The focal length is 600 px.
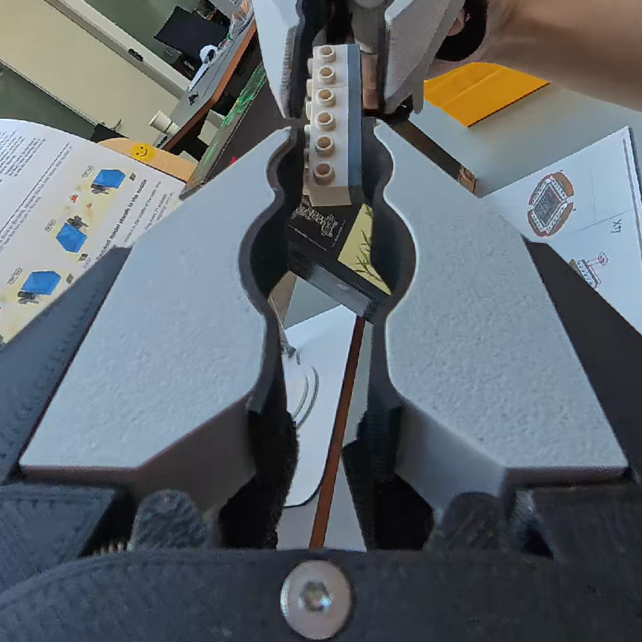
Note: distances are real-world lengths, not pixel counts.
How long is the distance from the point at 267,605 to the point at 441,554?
16mm

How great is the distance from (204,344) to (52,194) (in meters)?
0.58

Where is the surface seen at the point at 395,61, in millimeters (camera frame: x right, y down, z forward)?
(20, -71, 151)

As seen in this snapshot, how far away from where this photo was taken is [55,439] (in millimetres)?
73

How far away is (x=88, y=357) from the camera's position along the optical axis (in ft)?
0.26

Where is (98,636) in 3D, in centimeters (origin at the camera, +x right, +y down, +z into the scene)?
(-1.8, 2.4, 5.6)

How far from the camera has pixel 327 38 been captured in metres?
0.21

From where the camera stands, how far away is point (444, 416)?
73mm

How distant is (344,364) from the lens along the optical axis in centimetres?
67.3

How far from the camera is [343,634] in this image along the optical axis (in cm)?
5.6

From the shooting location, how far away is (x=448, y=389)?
7.6 centimetres

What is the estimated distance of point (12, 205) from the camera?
1.867 feet

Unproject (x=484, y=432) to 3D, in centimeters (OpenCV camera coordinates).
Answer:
(1.8, 1.2, 7.2)

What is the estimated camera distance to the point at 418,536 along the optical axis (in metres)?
0.45
